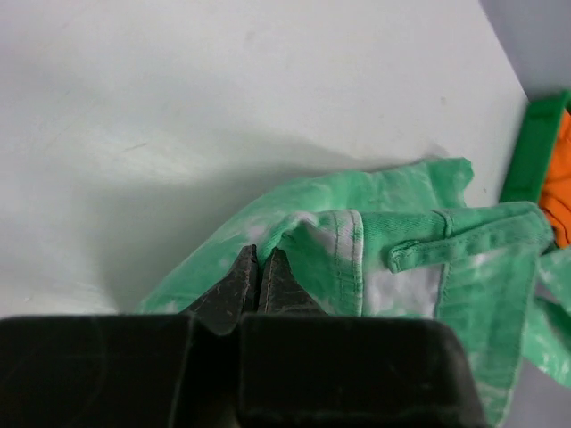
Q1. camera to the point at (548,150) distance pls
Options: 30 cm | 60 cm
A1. 60 cm

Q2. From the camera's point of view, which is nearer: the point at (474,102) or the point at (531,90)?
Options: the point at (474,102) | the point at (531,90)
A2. the point at (474,102)

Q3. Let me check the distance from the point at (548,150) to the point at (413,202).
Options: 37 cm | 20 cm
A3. 37 cm

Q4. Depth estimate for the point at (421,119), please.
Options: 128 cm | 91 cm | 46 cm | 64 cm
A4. 46 cm

